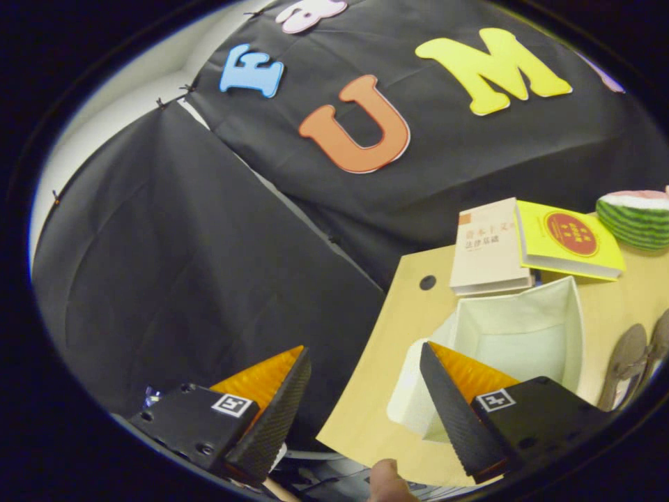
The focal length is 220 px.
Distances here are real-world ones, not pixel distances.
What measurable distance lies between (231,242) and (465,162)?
891 millimetres

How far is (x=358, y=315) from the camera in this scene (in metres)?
1.010

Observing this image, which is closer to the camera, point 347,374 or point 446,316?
point 446,316

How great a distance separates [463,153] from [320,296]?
82.3 cm

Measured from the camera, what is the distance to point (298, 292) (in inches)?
36.57

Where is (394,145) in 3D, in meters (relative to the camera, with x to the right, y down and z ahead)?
(0.165, -0.358, 0.575)

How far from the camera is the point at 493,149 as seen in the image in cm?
42.0

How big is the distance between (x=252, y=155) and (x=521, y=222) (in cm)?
100.1

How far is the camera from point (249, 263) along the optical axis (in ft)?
2.856

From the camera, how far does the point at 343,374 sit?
0.929m

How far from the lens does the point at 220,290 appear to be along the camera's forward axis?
0.813 meters

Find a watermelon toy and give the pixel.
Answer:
(637, 220)

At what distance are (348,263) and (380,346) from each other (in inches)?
20.64

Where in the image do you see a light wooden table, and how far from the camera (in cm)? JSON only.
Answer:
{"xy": [411, 328], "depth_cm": 54.1}

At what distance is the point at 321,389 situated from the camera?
870 millimetres

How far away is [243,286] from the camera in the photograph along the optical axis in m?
0.851

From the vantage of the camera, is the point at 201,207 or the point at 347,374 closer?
the point at 201,207

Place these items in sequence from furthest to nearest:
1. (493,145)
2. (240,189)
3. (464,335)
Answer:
(240,189) > (493,145) > (464,335)

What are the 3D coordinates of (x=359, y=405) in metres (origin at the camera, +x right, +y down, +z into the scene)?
(0.049, 0.454, 0.440)
